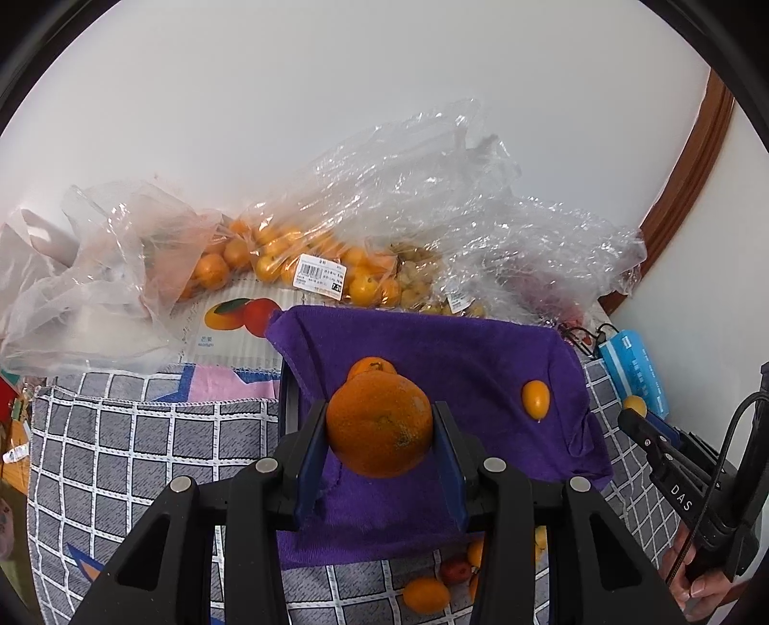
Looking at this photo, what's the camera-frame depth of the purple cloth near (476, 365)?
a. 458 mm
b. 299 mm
b
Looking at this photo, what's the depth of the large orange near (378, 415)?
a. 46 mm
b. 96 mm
b
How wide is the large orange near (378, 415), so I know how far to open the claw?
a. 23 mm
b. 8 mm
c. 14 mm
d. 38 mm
d
